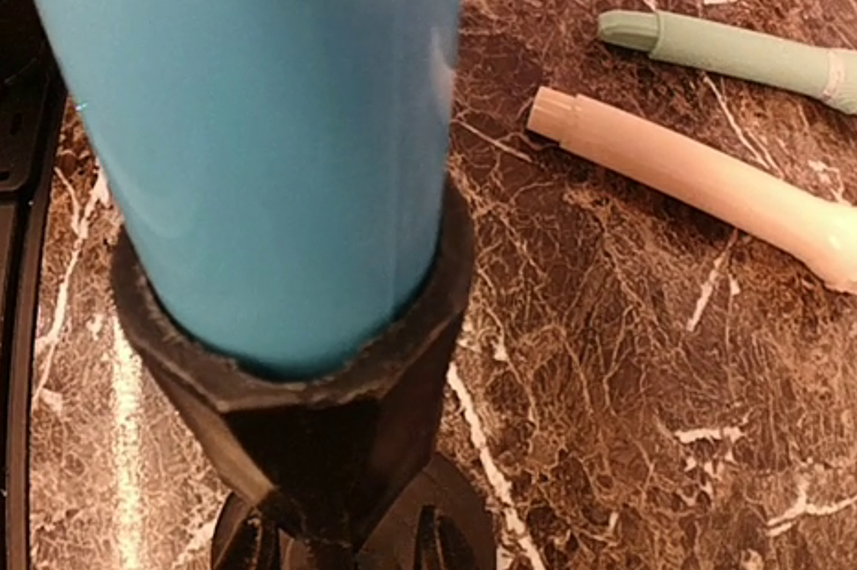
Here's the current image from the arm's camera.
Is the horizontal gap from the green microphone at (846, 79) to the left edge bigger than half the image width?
yes
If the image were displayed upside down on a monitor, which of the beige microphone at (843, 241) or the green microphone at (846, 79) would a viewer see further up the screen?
the beige microphone
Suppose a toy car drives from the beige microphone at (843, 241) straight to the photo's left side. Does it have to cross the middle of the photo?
yes
